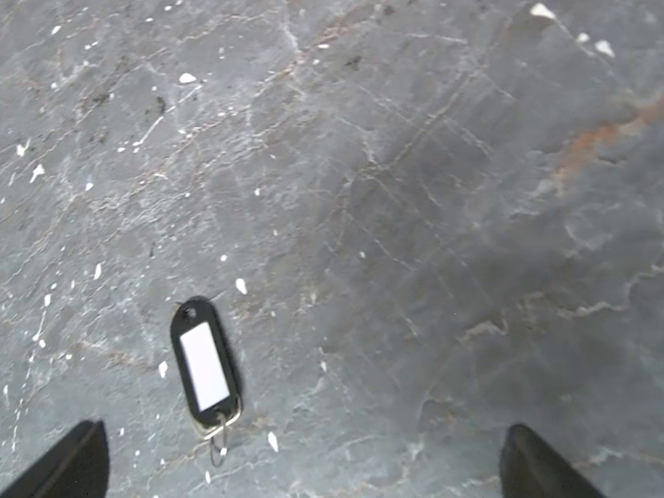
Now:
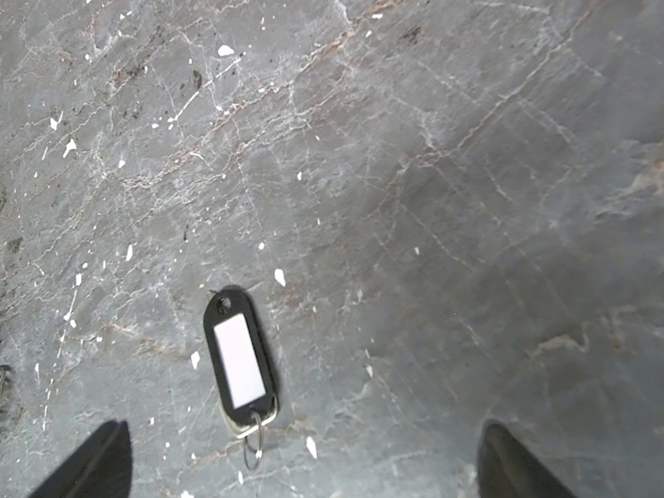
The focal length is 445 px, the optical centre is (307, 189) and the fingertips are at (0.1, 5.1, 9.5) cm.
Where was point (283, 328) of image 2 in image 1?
[245, 333]
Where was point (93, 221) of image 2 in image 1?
[61, 243]
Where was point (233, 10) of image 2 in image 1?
[194, 41]
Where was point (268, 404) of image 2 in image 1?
[232, 404]
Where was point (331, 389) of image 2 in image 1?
[290, 386]
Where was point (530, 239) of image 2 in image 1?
[457, 239]
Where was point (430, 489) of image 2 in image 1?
[378, 468]
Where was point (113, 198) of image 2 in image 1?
[81, 219]
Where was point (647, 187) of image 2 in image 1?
[550, 190]
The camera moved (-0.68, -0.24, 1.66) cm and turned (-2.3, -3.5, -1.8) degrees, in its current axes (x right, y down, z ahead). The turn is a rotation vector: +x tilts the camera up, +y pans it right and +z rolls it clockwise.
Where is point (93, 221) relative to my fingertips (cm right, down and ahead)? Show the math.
In image 1: (61, 243)
Lens distortion: small
With the camera's turn undone = (61, 243) rotated by (2.3, 3.5, 1.8) degrees = (95, 217)
Disparity in y = 217 - 221 = -4 px, too small to triangulate
Depth by eye ≈ 23.0 cm
Right of the camera = (x - centre x) · depth / focal length = (93 - 307) · 23.0 / 445 = -11.1 cm
Down from the camera = (y - centre y) · depth / focal length = (221 - 189) · 23.0 / 445 = 1.7 cm
Offset = (right, down, depth) - fingertips = (-11.1, 1.7, 23.0) - (0.1, 5.1, 9.5) = (-11.2, -3.4, 13.5) cm
Is that point where the fingertips would close? no
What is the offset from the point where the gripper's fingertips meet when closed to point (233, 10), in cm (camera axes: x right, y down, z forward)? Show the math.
In image 1: (194, 41)
Lens distortion: small, but non-square pixels can throw off triangulation
Depth by eye ≈ 21.3 cm
Right of the camera ≈ -3.5 cm
Down from the camera ≈ -8.0 cm
Offset = (right, down, depth) - fingertips = (-3.5, -8.0, 21.3) - (0.1, 5.1, 9.5) = (-3.6, -13.1, 11.8) cm
Is that point where the fingertips would close? no
